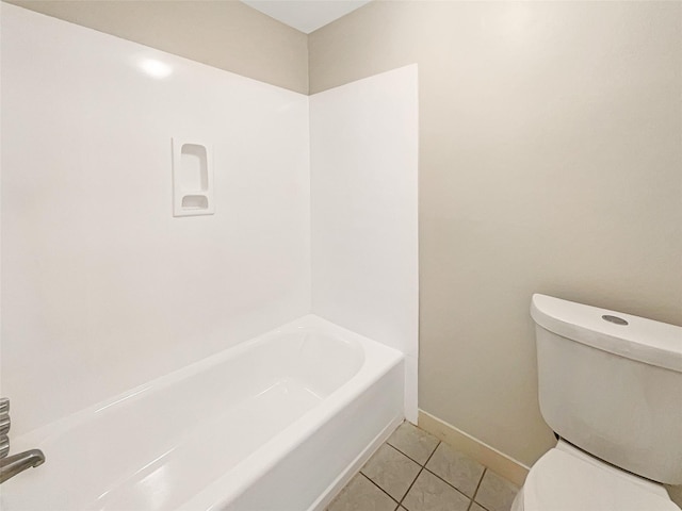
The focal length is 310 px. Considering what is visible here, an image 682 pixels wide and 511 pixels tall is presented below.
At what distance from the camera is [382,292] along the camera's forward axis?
1764mm

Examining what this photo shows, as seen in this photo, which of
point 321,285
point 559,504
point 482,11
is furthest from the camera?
point 321,285

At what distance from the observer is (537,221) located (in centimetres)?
122

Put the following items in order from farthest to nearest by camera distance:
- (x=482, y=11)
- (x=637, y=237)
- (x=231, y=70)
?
(x=231, y=70)
(x=482, y=11)
(x=637, y=237)

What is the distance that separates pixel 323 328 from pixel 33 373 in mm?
1332

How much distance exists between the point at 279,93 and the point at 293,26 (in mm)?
420

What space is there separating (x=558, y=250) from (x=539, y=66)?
0.69m

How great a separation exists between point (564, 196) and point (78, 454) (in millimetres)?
2085

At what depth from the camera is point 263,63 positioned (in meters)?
1.74

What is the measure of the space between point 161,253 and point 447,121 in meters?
1.44

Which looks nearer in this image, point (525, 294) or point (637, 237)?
point (637, 237)

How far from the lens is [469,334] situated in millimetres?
1472

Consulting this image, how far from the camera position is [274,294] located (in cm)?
194

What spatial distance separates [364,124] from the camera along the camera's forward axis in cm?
169

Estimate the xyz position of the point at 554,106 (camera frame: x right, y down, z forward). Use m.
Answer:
(0.78, -0.54, 1.13)

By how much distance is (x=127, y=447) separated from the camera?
1.32 metres

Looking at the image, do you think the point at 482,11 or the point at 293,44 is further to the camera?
the point at 293,44

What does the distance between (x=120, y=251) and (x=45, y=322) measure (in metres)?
0.35

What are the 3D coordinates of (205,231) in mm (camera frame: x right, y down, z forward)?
(-690, -122, 1573)

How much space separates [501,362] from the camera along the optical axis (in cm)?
138

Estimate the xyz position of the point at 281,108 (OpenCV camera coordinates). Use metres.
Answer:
(-0.35, -0.87, 1.83)

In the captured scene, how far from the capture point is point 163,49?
1.36m

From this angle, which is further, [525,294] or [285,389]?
[285,389]
